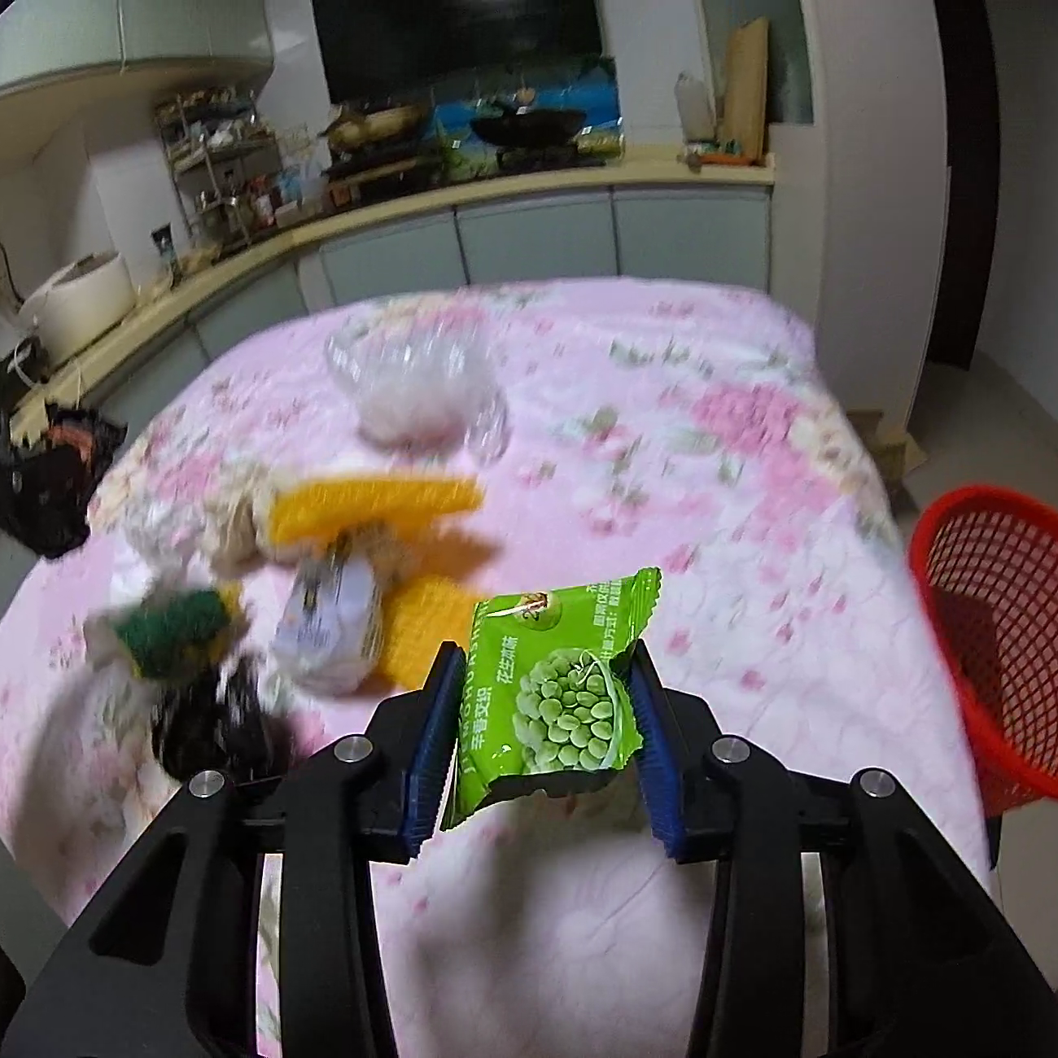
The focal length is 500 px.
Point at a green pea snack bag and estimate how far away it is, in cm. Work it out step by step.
Location: (548, 721)
Opposite edges: (463, 687), (631, 706)
Size in the image = sqrt((631 - 463)^2 + (706 - 687)^2) = 169 px
Physical size ≈ 3.5 cm
Distance from the camera = focal length * physical size / size in the image = 500 * 3.5 / 169 = 10.4 cm
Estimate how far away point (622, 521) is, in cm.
23.0
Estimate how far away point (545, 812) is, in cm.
14.1
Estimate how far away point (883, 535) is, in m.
0.19
